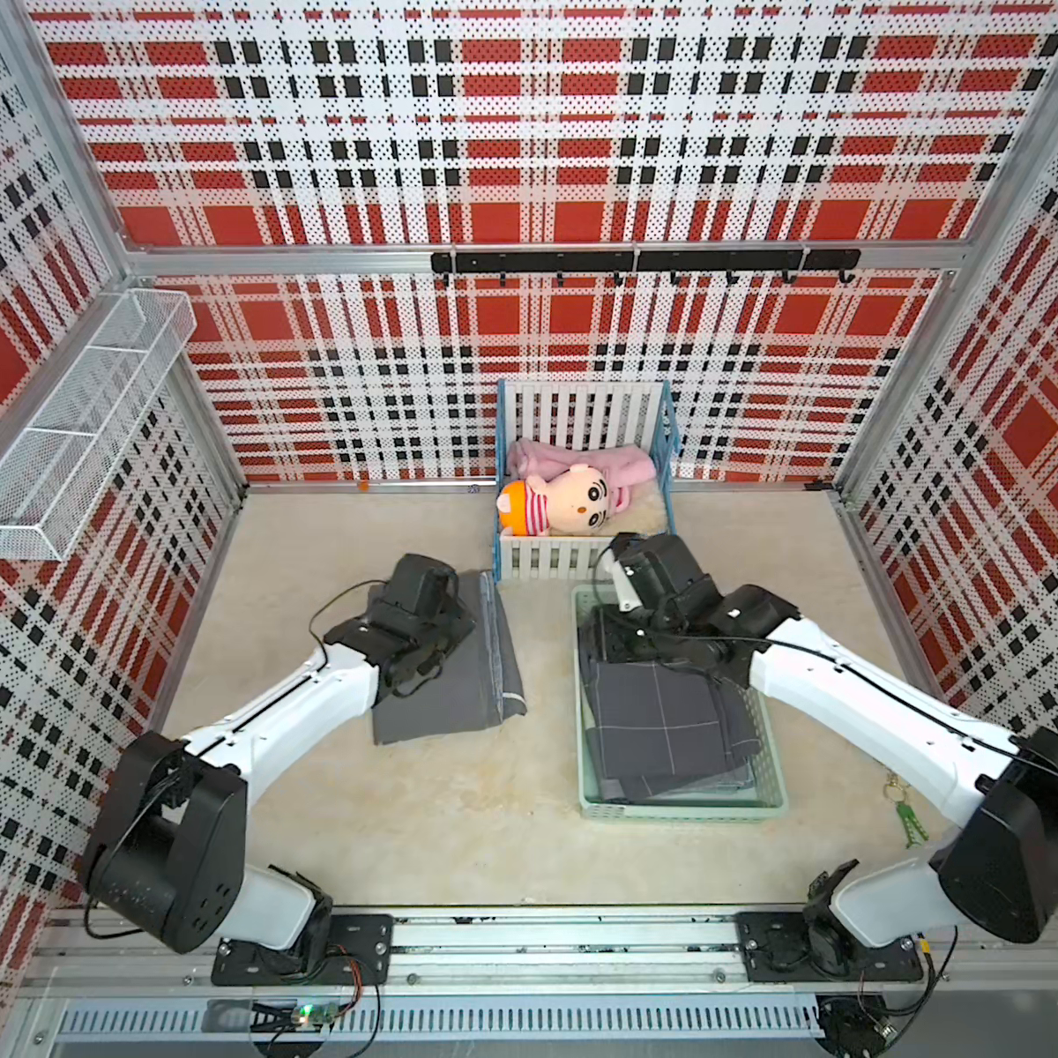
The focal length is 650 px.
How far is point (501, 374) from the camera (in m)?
1.105
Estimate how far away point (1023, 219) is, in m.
0.853
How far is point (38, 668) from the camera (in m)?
0.767
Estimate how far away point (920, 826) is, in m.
0.840
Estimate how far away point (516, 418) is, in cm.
116.3
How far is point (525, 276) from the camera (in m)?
0.963
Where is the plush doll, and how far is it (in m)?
(579, 499), 1.026 m
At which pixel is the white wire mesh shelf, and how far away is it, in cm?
(35, 502), 69.9 cm
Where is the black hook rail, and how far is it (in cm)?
(616, 263), 89.3 cm
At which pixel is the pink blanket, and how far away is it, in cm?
(526, 459), 107.9 cm
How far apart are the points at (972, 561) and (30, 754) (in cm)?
127.2
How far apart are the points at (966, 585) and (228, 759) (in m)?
1.015
